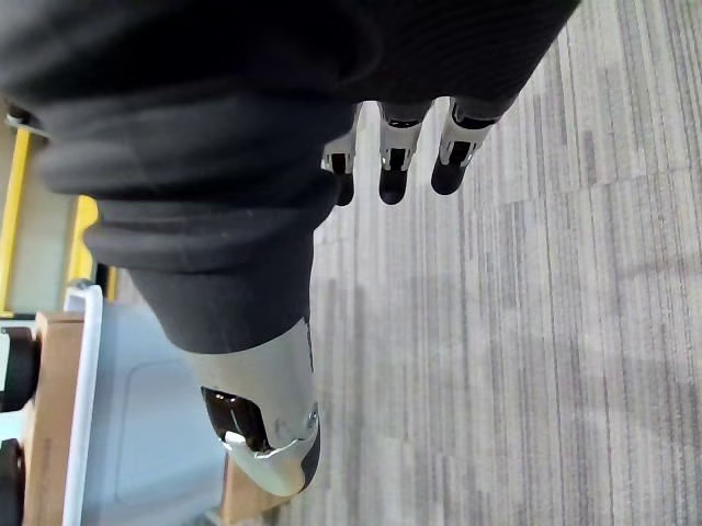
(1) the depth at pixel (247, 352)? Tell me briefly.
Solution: Around 70 mm.
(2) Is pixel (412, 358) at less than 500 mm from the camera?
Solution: no
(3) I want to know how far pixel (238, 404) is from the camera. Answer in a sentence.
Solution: The depth is 77 mm.
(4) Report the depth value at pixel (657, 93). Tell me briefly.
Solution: About 462 mm.
